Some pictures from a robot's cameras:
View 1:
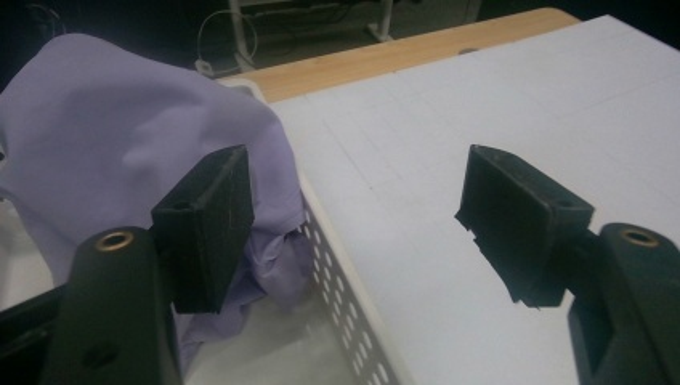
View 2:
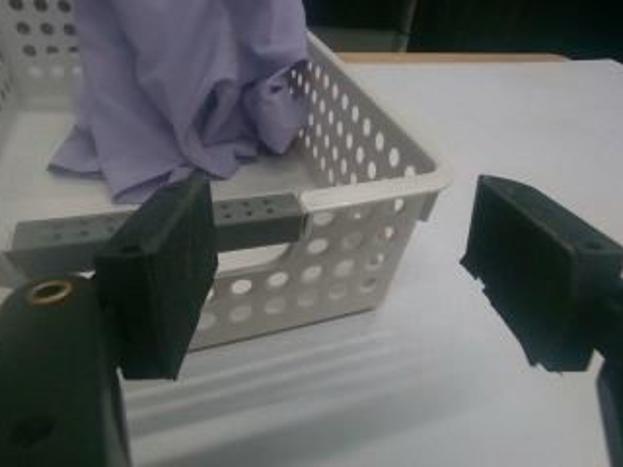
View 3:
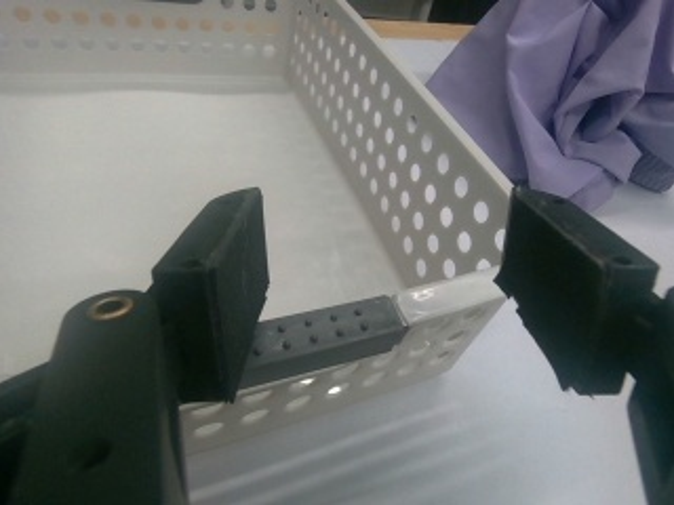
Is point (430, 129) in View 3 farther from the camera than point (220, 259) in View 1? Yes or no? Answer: yes
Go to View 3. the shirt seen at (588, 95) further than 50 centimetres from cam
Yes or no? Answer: no
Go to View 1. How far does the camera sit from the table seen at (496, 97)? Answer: roughly 40.1 centimetres
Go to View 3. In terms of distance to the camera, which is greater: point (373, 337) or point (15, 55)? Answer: point (15, 55)
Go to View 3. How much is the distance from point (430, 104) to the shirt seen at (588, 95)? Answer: roughly 14.7 centimetres
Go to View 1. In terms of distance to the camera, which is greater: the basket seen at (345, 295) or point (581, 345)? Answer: the basket seen at (345, 295)
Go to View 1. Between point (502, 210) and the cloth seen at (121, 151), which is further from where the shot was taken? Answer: the cloth seen at (121, 151)
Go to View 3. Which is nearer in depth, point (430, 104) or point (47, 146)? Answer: point (430, 104)
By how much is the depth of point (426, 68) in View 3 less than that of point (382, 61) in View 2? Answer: 15.2 centimetres
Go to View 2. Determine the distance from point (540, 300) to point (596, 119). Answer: roughly 48.4 centimetres
